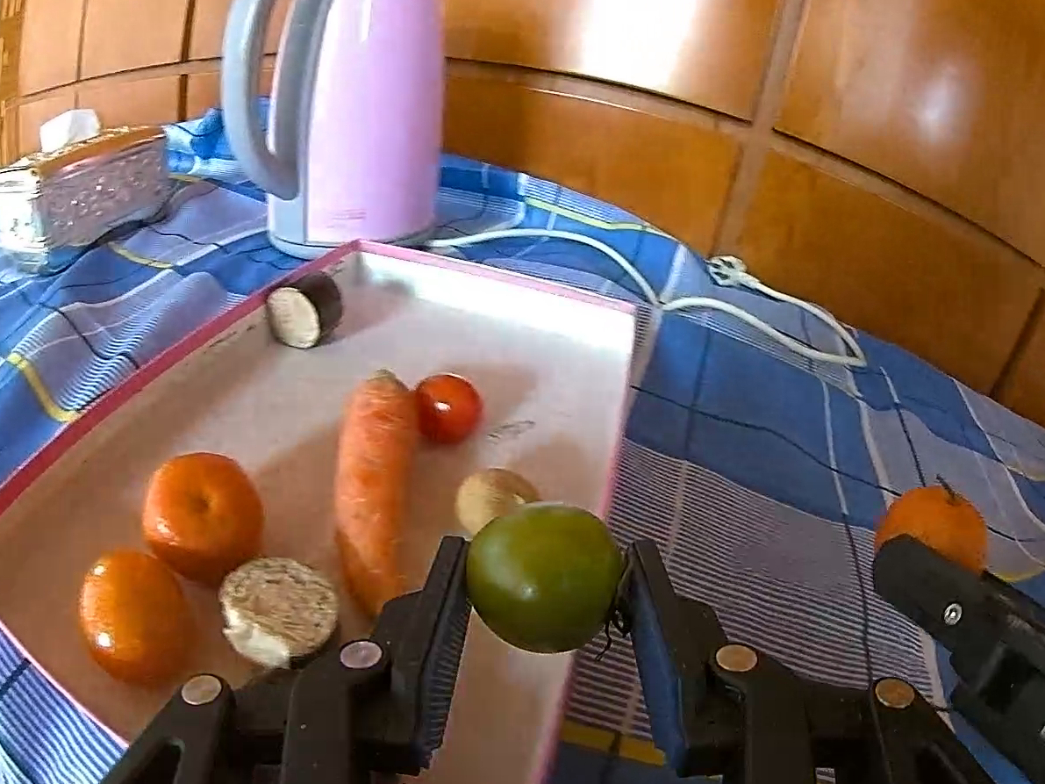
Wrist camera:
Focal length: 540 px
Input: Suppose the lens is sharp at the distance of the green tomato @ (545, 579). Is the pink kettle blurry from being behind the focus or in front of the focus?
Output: behind the focus
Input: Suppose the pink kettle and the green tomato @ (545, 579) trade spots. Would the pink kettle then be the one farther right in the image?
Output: yes
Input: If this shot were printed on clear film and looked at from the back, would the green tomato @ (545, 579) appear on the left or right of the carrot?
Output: left
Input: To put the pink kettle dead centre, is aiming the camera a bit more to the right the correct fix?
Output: no
